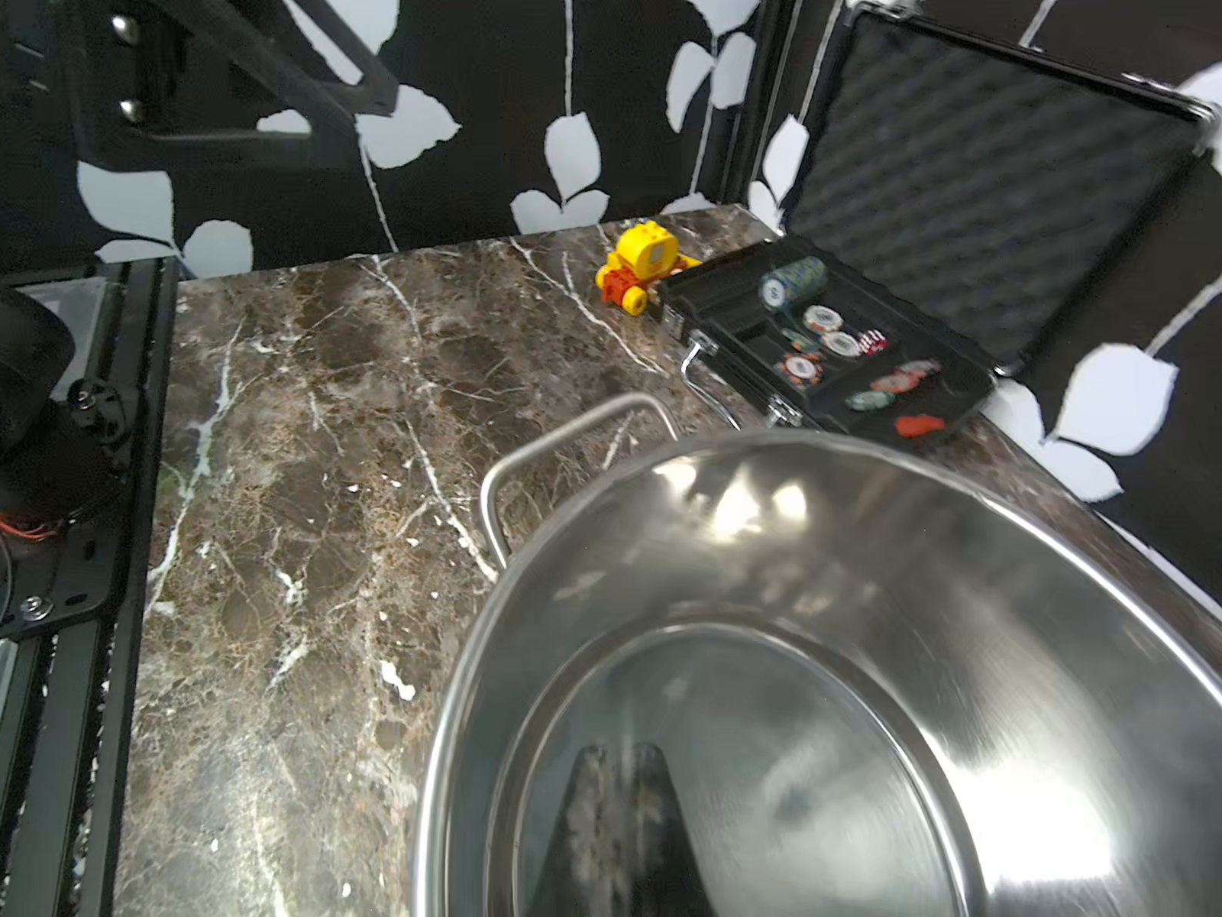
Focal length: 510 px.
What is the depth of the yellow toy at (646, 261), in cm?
51.5
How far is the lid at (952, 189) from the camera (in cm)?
45.1
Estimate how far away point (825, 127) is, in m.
0.544
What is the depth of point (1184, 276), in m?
0.386
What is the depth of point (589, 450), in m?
0.439
